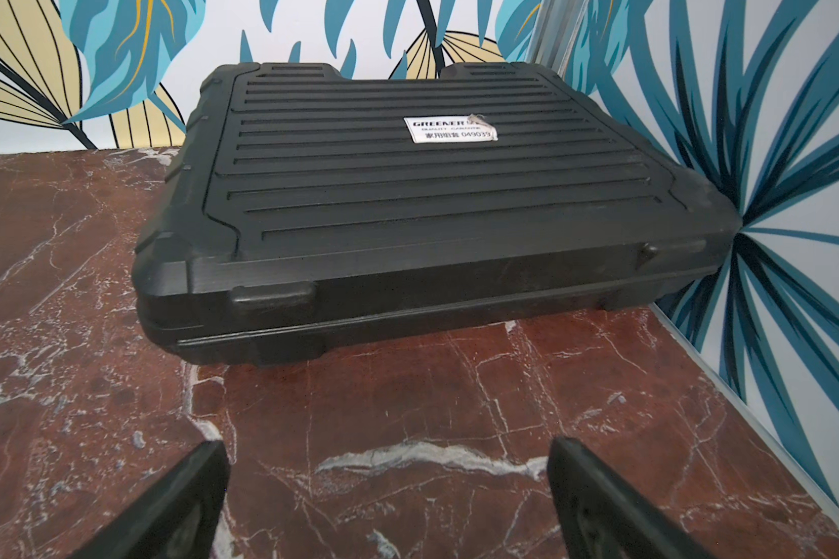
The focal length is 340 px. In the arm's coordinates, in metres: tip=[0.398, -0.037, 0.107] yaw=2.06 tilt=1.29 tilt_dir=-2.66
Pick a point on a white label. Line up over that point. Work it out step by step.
White label: at (432, 129)
Going straight down, the gripper lands at: (378, 535)
Gap right in the picture ≈ 0.032 m
Gap up in the picture ≈ 0.221 m
Picture right, in the arm's axes = (cos(yaw), sin(yaw)) = (cos(2.06), sin(2.06)) = (-0.470, 0.883)
Picture up, in the arm's axes = (-sin(yaw), cos(yaw)) = (-0.883, -0.470)
Move = gap right · picture right + gap up · picture up = 0.032 · (-0.470, 0.883) + 0.221 · (-0.883, -0.470) = (-0.210, -0.076) m
Target = tip + move = (0.398, -0.037) + (-0.210, -0.076) = (0.188, -0.113) m
Length of the move = √((-0.210)² + (-0.076)²) = 0.223 m
Lined up before the move (within 0.02 m)? 0.223 ≥ 0.02, so no
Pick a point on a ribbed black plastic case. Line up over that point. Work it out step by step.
Ribbed black plastic case: at (325, 234)
Going straight down, the gripper lands at: (378, 535)
Gap right in the picture ≈ -0.033 m
Gap up in the picture ≈ 0.104 m
Picture right, in the arm's axes = (cos(yaw), sin(yaw)) = (cos(2.06), sin(2.06)) = (-0.470, 0.883)
Picture up, in the arm's axes = (-sin(yaw), cos(yaw)) = (-0.883, -0.470)
Move = gap right · picture right + gap up · picture up = -0.033 · (-0.470, 0.883) + 0.104 · (-0.883, -0.470) = (-0.076, -0.078) m
Target = tip + move = (0.398, -0.037) + (-0.076, -0.078) = (0.322, -0.115) m
Length of the move = √((-0.076)² + (-0.078)²) = 0.109 m
Lined up before the move (within 0.02 m)? 0.109 ≥ 0.02, so no
